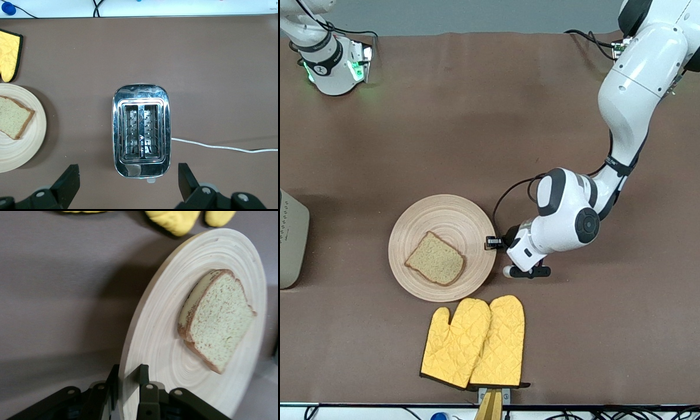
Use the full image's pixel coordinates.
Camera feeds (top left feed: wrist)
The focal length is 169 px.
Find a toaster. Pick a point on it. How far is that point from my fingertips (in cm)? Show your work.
Where the fingertips would meet: at (129, 166), depth: about 16.4 cm
Toaster: at (141, 130), depth: about 44.4 cm
Forward = object depth - fingertip depth = 44.4 - 16.4 = 28.0 cm
Right of the fingertips: about 1.6 cm
Down from the fingertips: about 0.7 cm
Straight-line distance = sqrt(forward^2 + right^2 + down^2) = sqrt(28.0^2 + 1.6^2 + 0.7^2) = 28.1 cm
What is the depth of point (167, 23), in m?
0.639
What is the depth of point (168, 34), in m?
0.637
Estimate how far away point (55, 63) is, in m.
0.626
